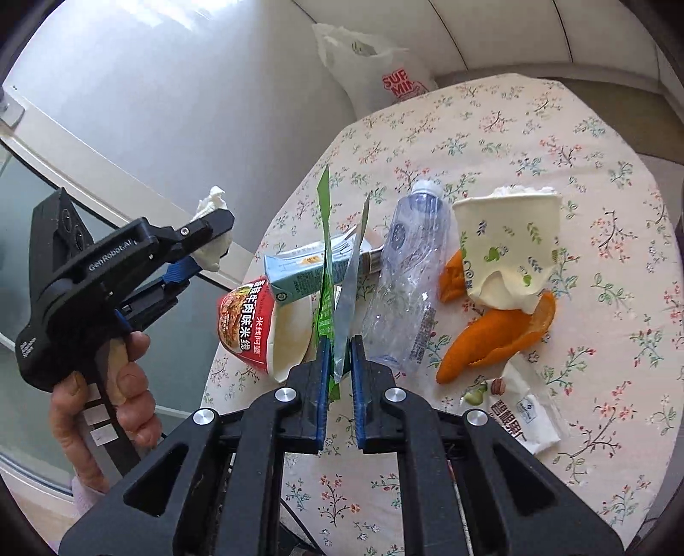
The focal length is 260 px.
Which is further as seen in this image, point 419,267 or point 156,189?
point 156,189

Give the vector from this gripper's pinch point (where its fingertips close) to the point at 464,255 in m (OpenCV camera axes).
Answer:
(0.090, -0.054, 0.053)

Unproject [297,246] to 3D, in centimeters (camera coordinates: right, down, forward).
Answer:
(-6.8, -5.0, 40.0)

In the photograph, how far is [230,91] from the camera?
1.600ft

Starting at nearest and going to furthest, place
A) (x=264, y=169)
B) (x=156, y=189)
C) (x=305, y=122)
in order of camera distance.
(x=156, y=189)
(x=264, y=169)
(x=305, y=122)

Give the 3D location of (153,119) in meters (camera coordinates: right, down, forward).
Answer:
(-0.404, -0.342, 0.374)

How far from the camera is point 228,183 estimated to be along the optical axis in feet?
1.778

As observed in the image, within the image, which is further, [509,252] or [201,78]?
[201,78]

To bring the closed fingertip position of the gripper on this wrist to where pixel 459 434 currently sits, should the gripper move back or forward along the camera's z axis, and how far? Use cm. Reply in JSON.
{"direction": "back", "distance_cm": 6.4}

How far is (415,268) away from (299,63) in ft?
2.606

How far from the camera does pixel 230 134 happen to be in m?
0.519

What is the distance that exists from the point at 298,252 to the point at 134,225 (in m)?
0.185

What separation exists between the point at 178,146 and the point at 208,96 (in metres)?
0.152

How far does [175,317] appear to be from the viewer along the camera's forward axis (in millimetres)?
386

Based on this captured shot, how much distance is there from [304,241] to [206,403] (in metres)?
0.326

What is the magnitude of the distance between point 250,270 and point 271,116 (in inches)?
17.14

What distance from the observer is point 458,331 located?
20.4 centimetres

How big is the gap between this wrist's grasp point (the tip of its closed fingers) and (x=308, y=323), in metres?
0.188

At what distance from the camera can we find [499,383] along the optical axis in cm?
15.1

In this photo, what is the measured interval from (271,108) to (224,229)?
0.605 meters

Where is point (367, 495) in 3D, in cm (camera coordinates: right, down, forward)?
(2.3, 19.5, 17.8)

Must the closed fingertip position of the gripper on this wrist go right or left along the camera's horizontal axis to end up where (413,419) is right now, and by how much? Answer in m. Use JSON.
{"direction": "right", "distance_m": 0.020}

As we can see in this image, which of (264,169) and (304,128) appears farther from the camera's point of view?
(304,128)

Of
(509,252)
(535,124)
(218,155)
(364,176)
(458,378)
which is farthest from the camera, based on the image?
(218,155)

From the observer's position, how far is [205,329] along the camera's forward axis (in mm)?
430

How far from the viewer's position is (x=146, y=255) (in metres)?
0.108

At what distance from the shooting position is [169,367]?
373 millimetres
